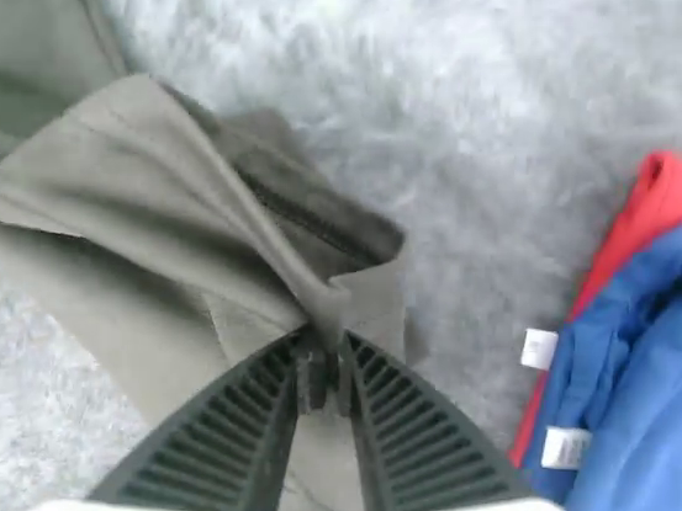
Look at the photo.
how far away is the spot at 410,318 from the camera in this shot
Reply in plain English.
The distance from the camera to the spot at 410,318 is 219 mm.
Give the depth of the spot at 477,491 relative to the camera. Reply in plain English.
The picture puts the spot at 477,491 at a depth of 83 mm.
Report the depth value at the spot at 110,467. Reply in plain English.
Judging by eye, the spot at 110,467 is 222 mm from the camera.
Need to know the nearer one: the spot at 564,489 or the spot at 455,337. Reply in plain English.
Comparing the spot at 564,489 with the spot at 455,337, the nearer to the camera is the spot at 564,489.
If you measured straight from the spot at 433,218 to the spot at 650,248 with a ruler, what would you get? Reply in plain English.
Between the spot at 433,218 and the spot at 650,248, the distance is 76 mm.
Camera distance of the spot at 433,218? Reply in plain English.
From the viewpoint of this photo, the spot at 433,218 is 212 mm away.
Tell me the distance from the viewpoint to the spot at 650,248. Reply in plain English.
In camera coordinates, the spot at 650,248 has a depth of 184 mm.
